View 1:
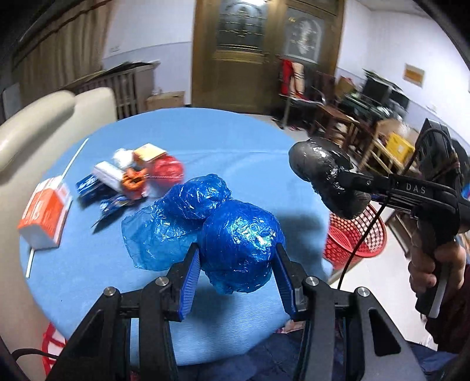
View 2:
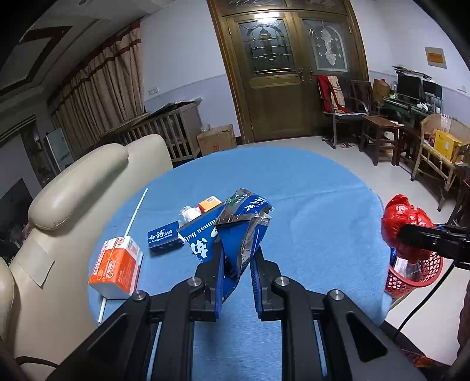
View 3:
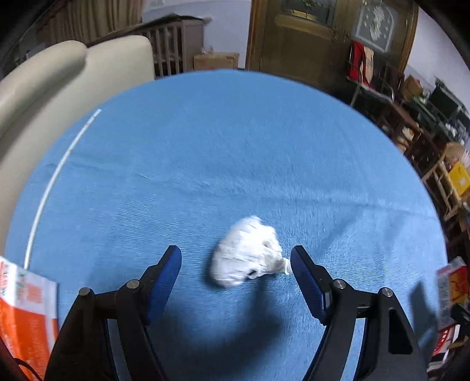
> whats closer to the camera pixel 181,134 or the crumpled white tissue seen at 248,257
crumpled white tissue seen at 248,257
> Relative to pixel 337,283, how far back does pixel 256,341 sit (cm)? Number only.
3.8
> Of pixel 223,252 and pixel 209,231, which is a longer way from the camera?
pixel 209,231
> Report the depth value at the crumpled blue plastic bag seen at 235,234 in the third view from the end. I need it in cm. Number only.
10.2
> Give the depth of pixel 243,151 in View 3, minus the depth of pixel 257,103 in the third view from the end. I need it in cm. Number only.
-224.4
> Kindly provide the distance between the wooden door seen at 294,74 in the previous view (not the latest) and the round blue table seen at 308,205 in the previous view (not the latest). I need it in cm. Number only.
249.3
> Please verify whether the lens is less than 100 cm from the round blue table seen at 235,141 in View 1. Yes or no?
Yes.
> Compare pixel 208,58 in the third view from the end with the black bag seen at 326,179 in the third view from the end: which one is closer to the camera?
black bag seen at 326,179 in the third view from the end
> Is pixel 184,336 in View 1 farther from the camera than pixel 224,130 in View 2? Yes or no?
No.
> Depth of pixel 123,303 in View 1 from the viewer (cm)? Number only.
5.8
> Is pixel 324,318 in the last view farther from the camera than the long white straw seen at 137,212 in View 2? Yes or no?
No.
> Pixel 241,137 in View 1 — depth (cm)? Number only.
55.1
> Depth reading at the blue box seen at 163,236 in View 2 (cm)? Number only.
38.3
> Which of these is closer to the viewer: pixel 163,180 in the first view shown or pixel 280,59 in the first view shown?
pixel 163,180 in the first view shown
